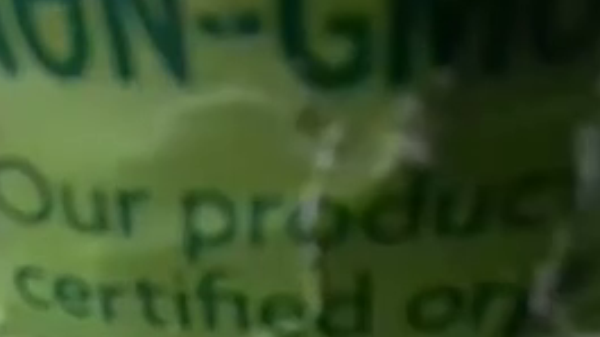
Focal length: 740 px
Input: is the blurred green printed cereal box at <304, 173> closer than 0.076 metres to the camera
Output: yes
Input: So how far is the blurred green printed cereal box at <304, 173> from the spot at pixel <422, 166>?
Output: roughly 0.007 metres
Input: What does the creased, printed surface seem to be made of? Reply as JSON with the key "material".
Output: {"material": "thin plastic film"}
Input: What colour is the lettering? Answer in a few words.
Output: Dark green
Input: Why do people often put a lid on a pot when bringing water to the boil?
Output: A lid keeps the heat in, so the water boils sooner.
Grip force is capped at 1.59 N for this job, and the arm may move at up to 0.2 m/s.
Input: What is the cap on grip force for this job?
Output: The grip force is capped at 1.59 N.
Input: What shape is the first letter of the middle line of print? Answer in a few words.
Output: A round ring
Input: What's the camera depth reading for the spot at pixel <159, 313>?
Output: roughly 0.049 metres
